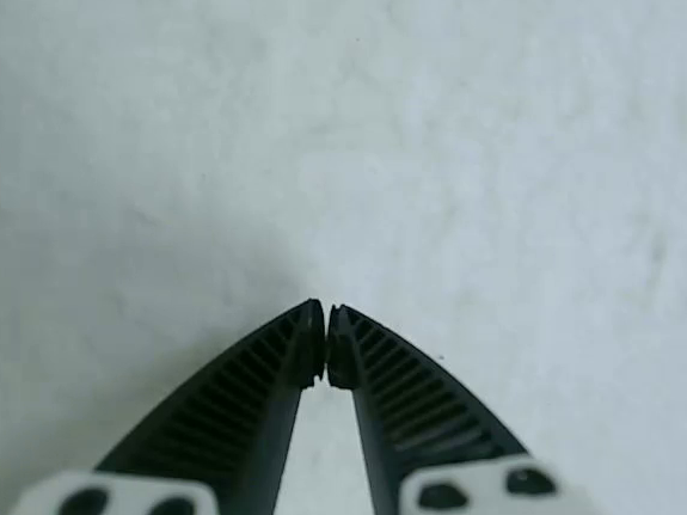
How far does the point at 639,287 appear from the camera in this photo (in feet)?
0.59

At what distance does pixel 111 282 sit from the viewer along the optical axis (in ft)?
0.47

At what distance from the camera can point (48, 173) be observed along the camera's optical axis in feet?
0.45

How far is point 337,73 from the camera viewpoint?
0.15m

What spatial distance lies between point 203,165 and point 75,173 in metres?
0.03

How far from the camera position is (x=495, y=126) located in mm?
162

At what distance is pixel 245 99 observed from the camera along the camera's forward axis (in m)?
0.15

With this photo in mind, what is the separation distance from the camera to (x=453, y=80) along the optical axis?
0.16 m

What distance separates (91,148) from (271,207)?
47mm

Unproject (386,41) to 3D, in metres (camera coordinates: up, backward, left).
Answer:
(0.062, -0.153, -0.012)

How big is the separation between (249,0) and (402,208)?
7.0 centimetres

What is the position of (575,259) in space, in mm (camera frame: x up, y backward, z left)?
(-1, -173, -75)

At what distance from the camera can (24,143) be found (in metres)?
0.14

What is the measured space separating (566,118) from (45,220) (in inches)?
5.98

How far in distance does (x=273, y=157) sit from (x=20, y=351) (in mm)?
81

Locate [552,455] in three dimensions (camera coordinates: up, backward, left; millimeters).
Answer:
(-65, -177, -69)

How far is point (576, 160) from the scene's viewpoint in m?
0.17

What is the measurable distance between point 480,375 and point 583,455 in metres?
0.05
